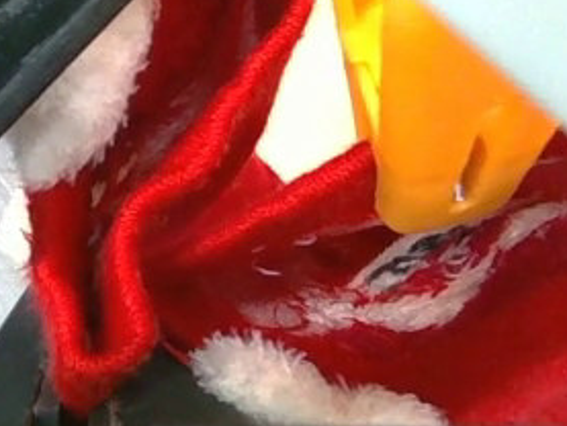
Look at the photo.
Find the distance between the spot at (1, 355) and the spot at (52, 259). Answer in m. -> 0.013 metres
Could you estimate how far the spot at (318, 295) is from the camera, in m? -> 0.116 metres
how far is it the spot at (324, 254) to the spot at (17, 402)
Answer in m. -> 0.043 metres
Measure the straight-line distance from the spot at (39, 123) to the spot at (318, 295). Answer in m. -> 0.043 metres
